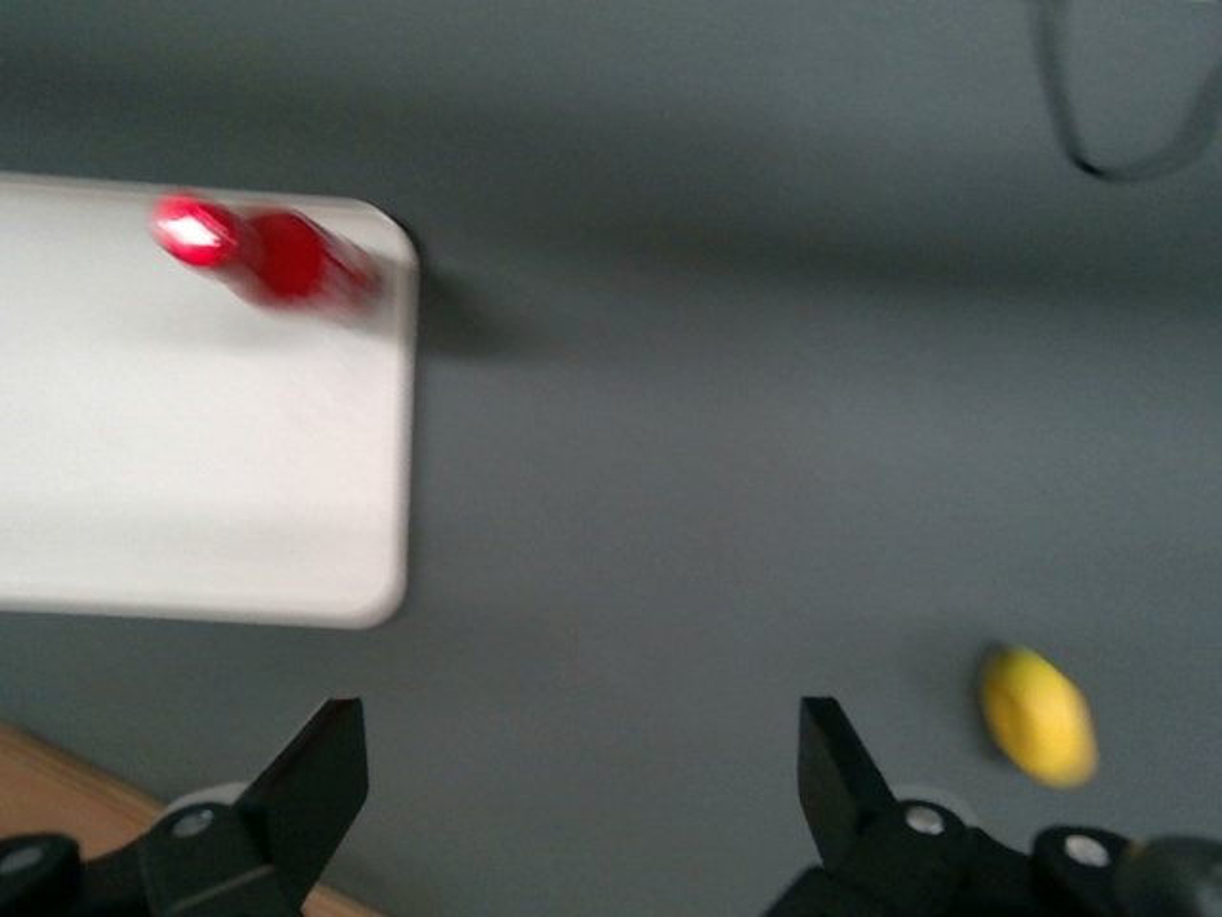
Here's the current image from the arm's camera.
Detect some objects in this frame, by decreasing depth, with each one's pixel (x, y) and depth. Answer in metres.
yellow lemon: [1032, 711], 0.467 m
white tray: [172, 444], 0.462 m
red bottle: [273, 258], 0.339 m

